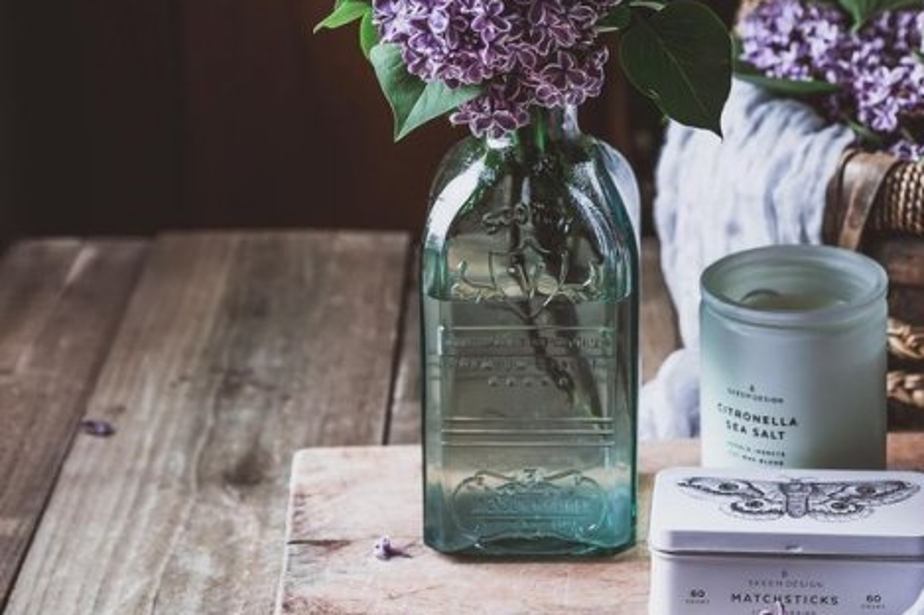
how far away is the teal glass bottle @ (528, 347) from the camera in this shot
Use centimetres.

about 135.3 centimetres

